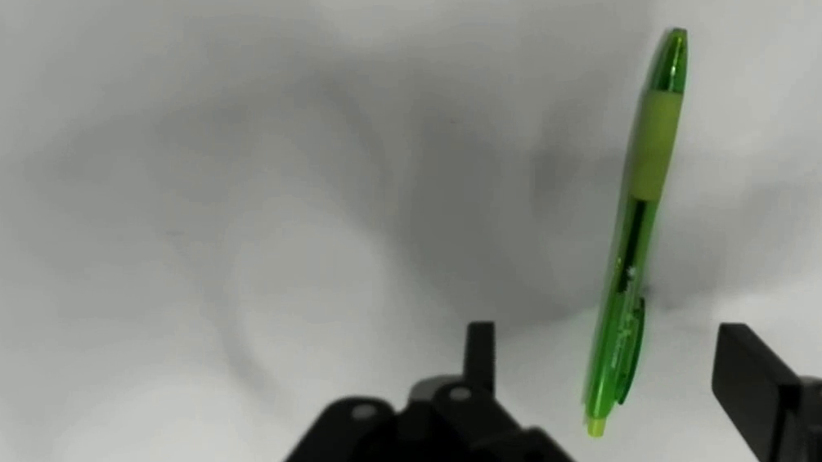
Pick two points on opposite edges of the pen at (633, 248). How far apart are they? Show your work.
Actual size ≈ 13.8 cm
Endpoints: (600, 436), (673, 29)
Size in pixels = √((673 − 600)² + (436 − 29)²) = 413 px
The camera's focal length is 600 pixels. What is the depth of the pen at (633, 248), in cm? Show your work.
Distance = focal length × actual size / size in pixels = 600 × 13.8 / 413 = 20.0 cm
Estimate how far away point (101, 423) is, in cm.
23.5
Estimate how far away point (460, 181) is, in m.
0.19
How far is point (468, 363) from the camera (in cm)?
13.8
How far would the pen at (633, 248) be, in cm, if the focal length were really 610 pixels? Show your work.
Distance = focal length × actual size / size in pixels = 610 × 13.8 / 413 = 20.4 cm
